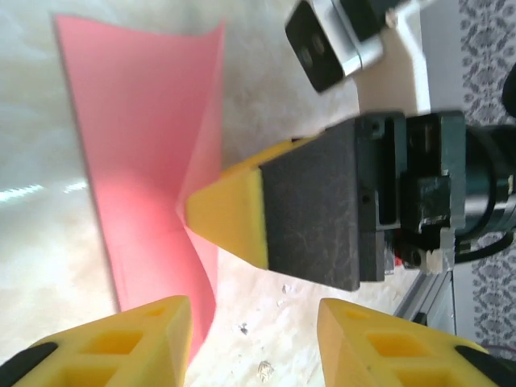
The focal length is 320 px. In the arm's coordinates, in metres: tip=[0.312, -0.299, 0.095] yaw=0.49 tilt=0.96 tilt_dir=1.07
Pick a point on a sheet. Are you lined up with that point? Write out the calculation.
Sheet: pixel (137, 138)
Spot straight below the gripper: (122, 271)
Offset right in the picture ≈ 0.007 m
Offset up in the picture ≈ 0.062 m
Picture right, in the arm's axes = (cos(yaw), sin(yaw)) = (cos(0.49), sin(0.49)) = (0.882, 0.471)
Picture up, in the arm's axes = (-sin(yaw), cos(yaw)) = (-0.471, 0.882)
Move = offset right × picture right + offset up × picture up = 0.007 × (0.882, 0.471) + 0.062 × (-0.471, 0.882) = (-0.023, 0.058) m
Goal = tip + move = (0.312, -0.299) + (-0.023, 0.058) = (0.289, -0.241) m
Distance to move = √((-0.023)² + 0.058²) = 0.062 m
Lined up (within 0.02 m)? 0.062 ≥ 0.02, so no
